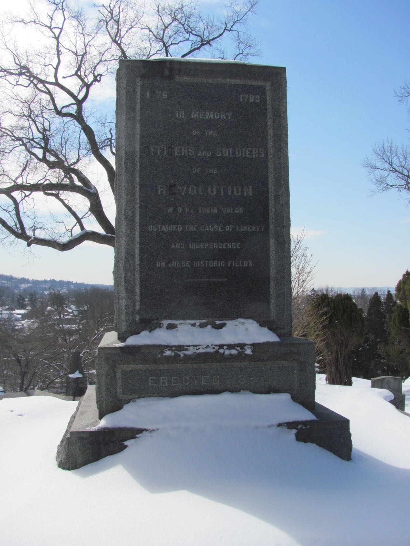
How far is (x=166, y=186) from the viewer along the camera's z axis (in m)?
3.66

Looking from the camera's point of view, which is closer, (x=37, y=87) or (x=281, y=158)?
(x=281, y=158)

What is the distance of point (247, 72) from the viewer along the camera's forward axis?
12.6ft

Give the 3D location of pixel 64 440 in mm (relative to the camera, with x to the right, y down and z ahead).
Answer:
(-1011, 1208, 3035)

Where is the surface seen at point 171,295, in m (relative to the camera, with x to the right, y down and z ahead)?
(-0.29, 0.19, 3.64)

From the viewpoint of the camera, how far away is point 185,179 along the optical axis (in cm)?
369

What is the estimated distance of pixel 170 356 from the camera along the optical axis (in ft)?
10.8

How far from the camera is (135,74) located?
367 centimetres

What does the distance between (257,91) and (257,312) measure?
2.01 metres

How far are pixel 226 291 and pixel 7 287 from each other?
64.5m

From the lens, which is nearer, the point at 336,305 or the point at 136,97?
the point at 136,97

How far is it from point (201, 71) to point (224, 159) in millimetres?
808

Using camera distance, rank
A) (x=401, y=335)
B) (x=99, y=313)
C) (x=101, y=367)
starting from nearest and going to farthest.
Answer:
(x=101, y=367) < (x=401, y=335) < (x=99, y=313)

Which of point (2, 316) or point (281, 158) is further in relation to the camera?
point (2, 316)

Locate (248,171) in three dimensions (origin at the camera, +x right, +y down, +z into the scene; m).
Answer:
(0.39, -0.91, 3.78)

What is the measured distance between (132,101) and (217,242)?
1.44 metres

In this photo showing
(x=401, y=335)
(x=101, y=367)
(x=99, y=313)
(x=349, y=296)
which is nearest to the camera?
(x=101, y=367)

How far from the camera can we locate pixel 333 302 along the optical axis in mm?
15109

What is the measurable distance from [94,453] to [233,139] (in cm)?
279

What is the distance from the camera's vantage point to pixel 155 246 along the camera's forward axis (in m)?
3.63

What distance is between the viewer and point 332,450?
3.16m

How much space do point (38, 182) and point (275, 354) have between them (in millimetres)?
14193

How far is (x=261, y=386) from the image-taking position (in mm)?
3422
